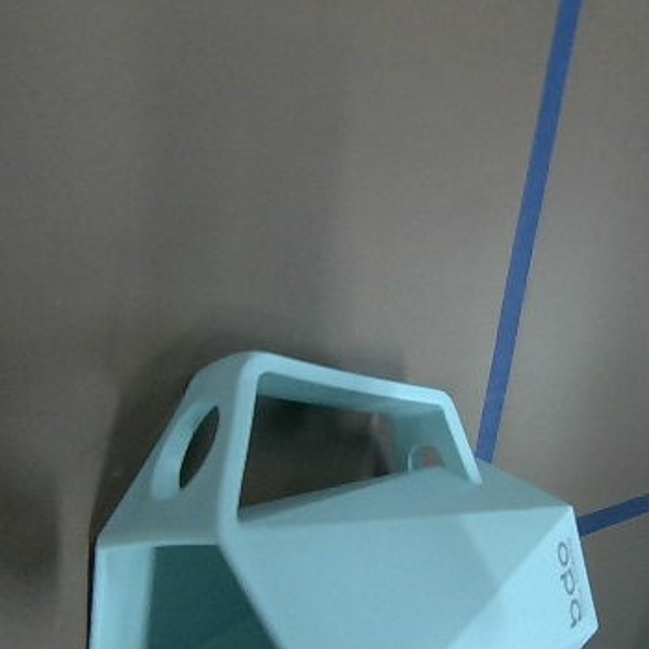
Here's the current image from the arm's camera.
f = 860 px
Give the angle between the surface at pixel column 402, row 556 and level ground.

Approximately 55°

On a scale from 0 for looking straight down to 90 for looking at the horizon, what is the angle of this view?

Approximately 43°

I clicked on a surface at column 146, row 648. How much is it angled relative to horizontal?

Approximately 4°

